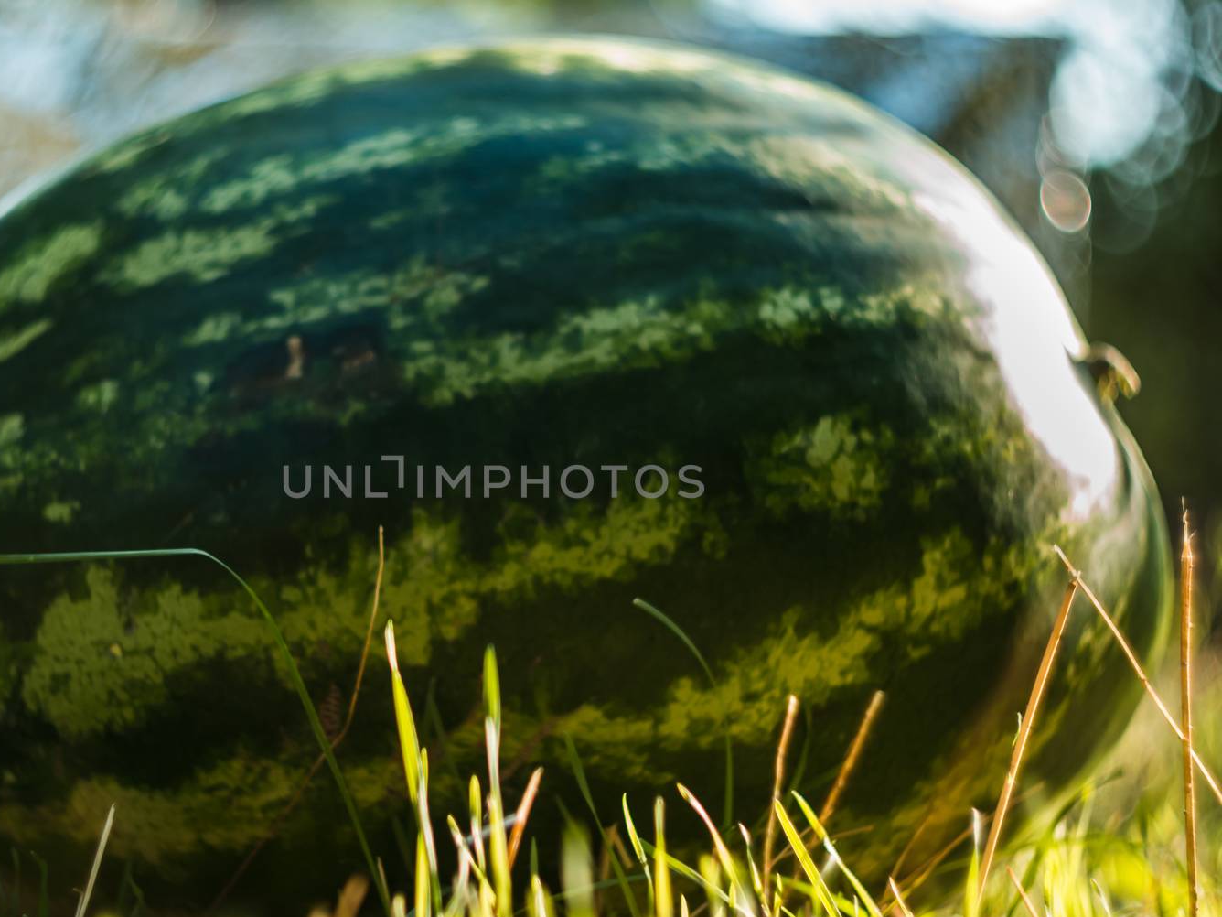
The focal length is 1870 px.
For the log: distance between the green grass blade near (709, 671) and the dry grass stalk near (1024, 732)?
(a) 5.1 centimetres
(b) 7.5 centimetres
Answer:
b
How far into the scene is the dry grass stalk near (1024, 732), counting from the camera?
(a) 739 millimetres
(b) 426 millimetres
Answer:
b
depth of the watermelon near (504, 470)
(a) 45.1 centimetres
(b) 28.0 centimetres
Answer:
a
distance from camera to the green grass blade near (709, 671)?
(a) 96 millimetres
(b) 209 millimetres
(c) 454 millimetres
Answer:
c
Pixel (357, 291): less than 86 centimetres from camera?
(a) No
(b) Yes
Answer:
b
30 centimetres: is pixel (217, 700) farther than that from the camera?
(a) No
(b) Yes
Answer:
b
